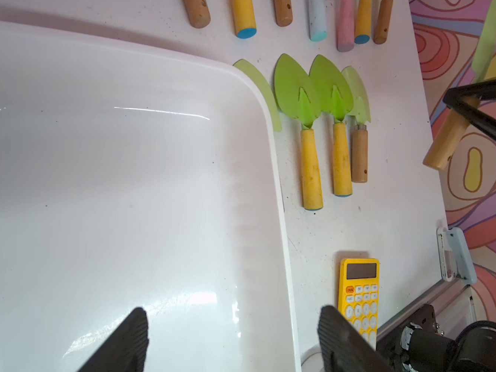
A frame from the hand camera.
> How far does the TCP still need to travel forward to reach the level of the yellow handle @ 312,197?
0.219 m.
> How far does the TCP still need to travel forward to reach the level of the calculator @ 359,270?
0.208 m.
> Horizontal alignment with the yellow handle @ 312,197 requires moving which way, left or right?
Right.
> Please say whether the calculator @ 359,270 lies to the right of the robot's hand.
Yes.
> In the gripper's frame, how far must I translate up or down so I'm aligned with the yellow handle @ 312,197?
Down by 0.077 m.
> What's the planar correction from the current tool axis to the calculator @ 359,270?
Right by 0.186 m and down by 0.186 m.
